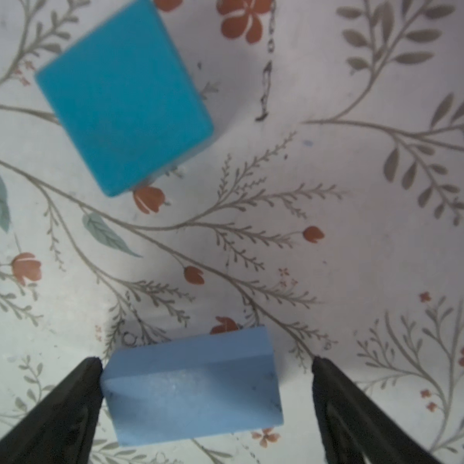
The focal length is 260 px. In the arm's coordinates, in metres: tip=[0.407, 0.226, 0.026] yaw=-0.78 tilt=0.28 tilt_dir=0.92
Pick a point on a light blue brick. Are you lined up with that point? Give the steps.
Light blue brick: at (192, 397)
Where the gripper would land: (204, 373)
Offset right in the picture ≈ -0.004 m
Offset up in the picture ≈ -0.003 m
Picture right, in the arm's axes = (cos(yaw), sin(yaw)) = (cos(-0.78), sin(-0.78)) = (0.711, -0.703)
Picture up, in the arm's axes = (-sin(yaw), cos(yaw)) = (0.703, 0.711)
Move = offset right · picture right + offset up · picture up = -0.004 · (0.711, -0.703) + (-0.003) · (0.703, 0.711) = (-0.005, 0.001) m
Goal = tip + move = (0.407, 0.226) + (-0.005, 0.001) = (0.402, 0.227) m
Length of the move = √((-0.005)² + 0.001²) = 0.005 m
Lined up (within 0.02 m)? 0.005 < 0.02, so yes
